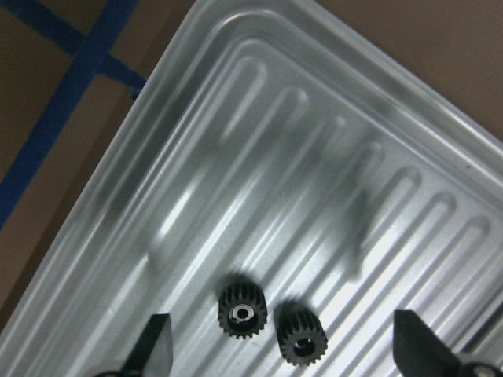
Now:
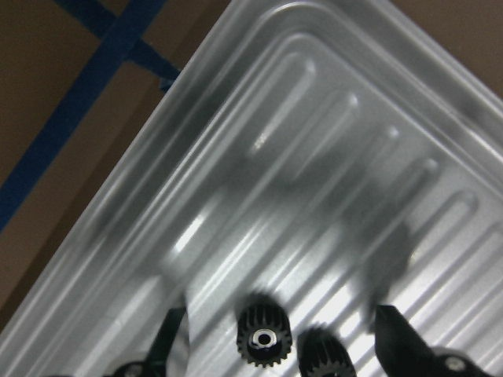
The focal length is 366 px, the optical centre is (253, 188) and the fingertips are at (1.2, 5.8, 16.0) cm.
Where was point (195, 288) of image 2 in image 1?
[177, 274]
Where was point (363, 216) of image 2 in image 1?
[322, 196]
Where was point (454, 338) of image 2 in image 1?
[412, 300]
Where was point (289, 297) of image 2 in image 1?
[263, 275]
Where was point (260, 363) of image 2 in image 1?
[240, 335]
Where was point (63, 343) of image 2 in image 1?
[61, 335]
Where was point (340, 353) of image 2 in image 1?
[311, 320]
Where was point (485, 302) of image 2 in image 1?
[436, 265]
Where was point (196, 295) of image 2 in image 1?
[179, 280]
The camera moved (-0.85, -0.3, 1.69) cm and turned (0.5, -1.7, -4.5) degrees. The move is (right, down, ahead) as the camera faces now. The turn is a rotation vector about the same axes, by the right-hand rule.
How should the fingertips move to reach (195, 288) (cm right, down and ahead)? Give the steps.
Same point in image 1: (177, 274)
Lens distortion: small
Without the rotation = (177, 274) rotated by (-0.5, 1.7, 4.5) degrees = (182, 271)
Parallax in y = 271 - 288 = -17 px
Pixels from centre = 271 - 188 = 83 px
Depth = (focal length * move down - pixels from centre * move ahead) / parallax = (366 * (-0.3) - 83 * 1.69) / (-17) = (-109.8 - 140.27) / (-17) = -250.07 / (-17) = 14.7 cm
Right of the camera = (x - centre x) * depth / focal length = (195 - 253) * 14.7 / 366 = -2.3 cm
Down from the camera = (y - centre y) * depth / focal length = (288 - 188) * 14.7 / 366 = 4.0 cm
From the fingertips = (right, down, depth) - fingertips = (-2.3, 4.0, 14.7) - (1.2, 5.8, 16.0) = (-3.5, -1.8, -1.3) cm
Between the fingers? no
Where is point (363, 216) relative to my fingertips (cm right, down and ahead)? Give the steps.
Same point in image 1: (322, 196)
Lens distortion: small
Without the rotation = (322, 196) rotated by (-0.5, 1.7, 4.5) degrees = (332, 205)
Parallax in x = 332 - 363 = -31 px
Pixels from centre = 332 - 253 = 79 px
Depth = (focal length * move right - pixels from centre * move ahead) / parallax = (366 * (-0.85) - 79 * 1.69) / (-31) = (-311.1 - 133.51) / (-31) = -444.61 / (-31) = 14.3 cm
Right of the camera = (x - centre x) * depth / focal length = (363 - 253) * 14.3 / 366 = 4.3 cm
Down from the camera = (y - centre y) * depth / focal length = (216 - 188) * 14.3 / 366 = 1.1 cm
From the fingertips = (right, down, depth) - fingertips = (4.3, 1.1, 14.3) - (1.2, 5.8, 16.0) = (3.1, -4.7, -1.7) cm
Between the fingers? no
